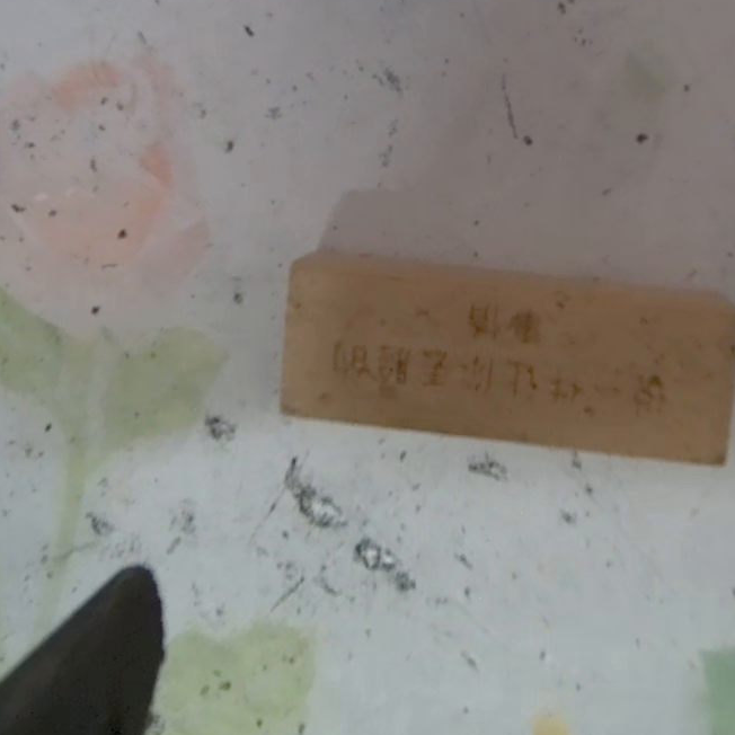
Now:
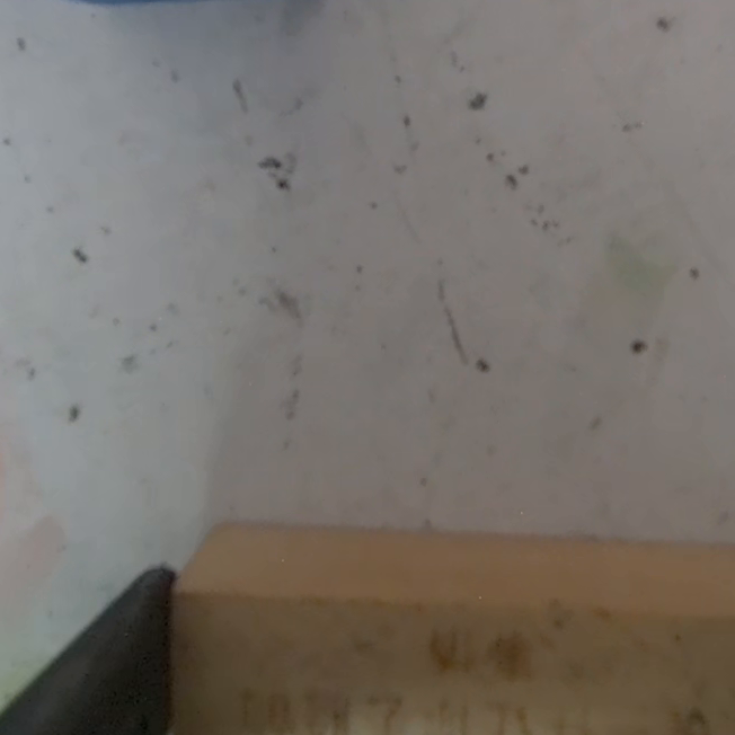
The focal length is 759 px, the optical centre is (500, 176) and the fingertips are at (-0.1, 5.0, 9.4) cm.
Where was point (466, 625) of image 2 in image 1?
[496, 301]
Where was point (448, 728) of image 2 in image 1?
[477, 378]
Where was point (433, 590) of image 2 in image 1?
[475, 279]
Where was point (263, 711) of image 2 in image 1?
[348, 358]
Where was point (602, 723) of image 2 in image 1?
[588, 380]
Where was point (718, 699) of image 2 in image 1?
[671, 368]
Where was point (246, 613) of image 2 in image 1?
[342, 284]
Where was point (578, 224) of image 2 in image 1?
[606, 43]
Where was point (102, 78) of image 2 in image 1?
out of view
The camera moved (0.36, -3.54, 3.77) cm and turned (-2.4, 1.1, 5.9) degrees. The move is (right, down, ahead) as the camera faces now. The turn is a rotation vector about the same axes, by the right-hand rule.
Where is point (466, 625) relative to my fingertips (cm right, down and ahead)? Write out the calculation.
Match in image 1: (496, 301)
Lens distortion: small
With the camera's turn undone = (496, 301) rotated by (2.4, -1.1, -5.9) degrees = (493, 269)
Shift in y = 269 − 625 = -356 px
Pixels from centre = 269 − 176 = 93 px
Depth = (focal length × move down − pixels from centre × move ahead) ÷ shift = (759 × (-3.54) − 93 × 3.77) ÷ (-356) = (-2686.86 − 350.61) ÷ (-356) = -3037.47 ÷ (-356) = 8.5 cm
Right of the camera ≈ -0.4 cm
Down from the camera ≈ 4.7 cm
From the fingertips = (right, down, depth) − fingertips = (-0.4, 4.7, 8.5) − (-0.1, 5.0, 9.4) = (-0.3, -0.3, -0.9) cm
Between the fingers? yes
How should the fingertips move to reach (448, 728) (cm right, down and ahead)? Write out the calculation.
Match in image 1: (477, 378)
Lens distortion: small
With the camera's turn undone = (477, 378) rotated by (2.4, -1.1, -5.9) degrees = (482, 346)
Shift in y = 346 − 728 = -382 px
Pixels from centre = 346 − 176 = 170 px
Depth = (focal length × move down − pixels from centre × move ahead) ÷ shift = (759 × (-3.54) − 170 × 3.77) ÷ (-382) = (-2686.86 − 640.9) ÷ (-382) = -3327.76 ÷ (-382) = 8.7 cm
Right of the camera ≈ -0.6 cm
Down from the camera ≈ 5.9 cm
From the fingertips = (right, down, depth) − fingertips = (-0.6, 5.9, 8.7) − (-0.1, 5.0, 9.4) = (-0.5, 0.9, -0.7) cm
Between the fingers? yes
